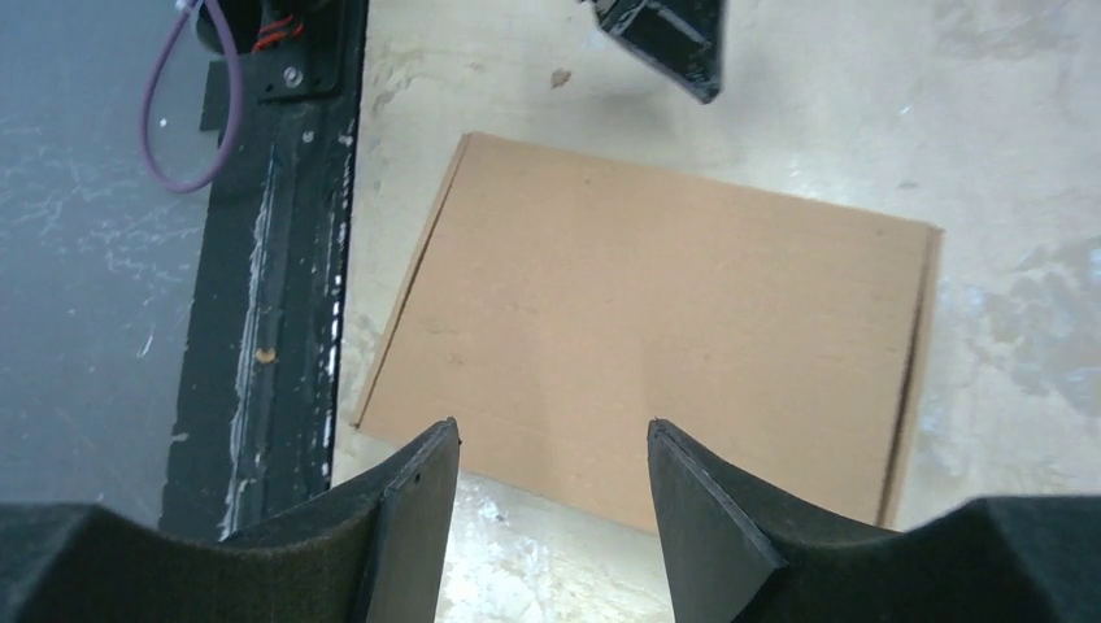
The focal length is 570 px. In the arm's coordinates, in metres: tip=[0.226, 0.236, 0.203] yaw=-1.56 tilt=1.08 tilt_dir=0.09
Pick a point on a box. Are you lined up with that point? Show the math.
Box: at (629, 295)
Where the gripper would land if lowered vertically: (596, 441)
Error right in the picture ≈ 0.018 m
Error up in the picture ≈ 0.073 m
Picture right, in the arm's axes = (cos(yaw), sin(yaw)) = (cos(-1.56), sin(-1.56)) = (0.011, -1.000)
Picture up, in the arm's axes = (-sin(yaw), cos(yaw)) = (1.000, 0.011)
Move = error right × picture right + error up × picture up = 0.018 × (0.011, -1.000) + 0.073 × (1.000, 0.011) = (0.073, -0.017) m
New position = tip + move = (0.226, 0.236) + (0.073, -0.017) = (0.299, 0.219) m
Distance to move = √(0.073² + (-0.017)²) = 0.075 m
Lined up (within 0.02 m)? 0.075 ≥ 0.02, so no
